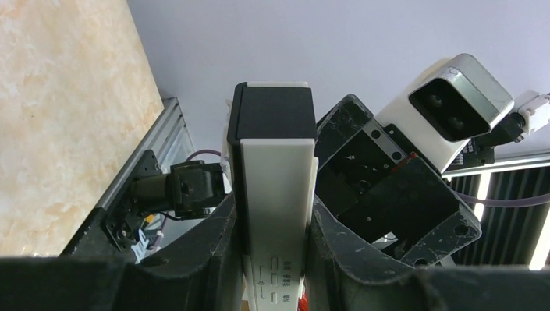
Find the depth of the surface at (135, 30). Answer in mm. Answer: Approx. 636 millimeters.
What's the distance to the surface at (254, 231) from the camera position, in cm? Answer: Approx. 10.5 centimeters.
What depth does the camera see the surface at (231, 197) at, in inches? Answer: Approx. 5.2 inches.
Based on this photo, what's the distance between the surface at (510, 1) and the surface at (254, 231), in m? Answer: Approx. 0.812 meters.
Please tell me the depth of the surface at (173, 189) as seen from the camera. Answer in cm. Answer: Approx. 50.6 centimeters.
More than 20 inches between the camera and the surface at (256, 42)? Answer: Yep.
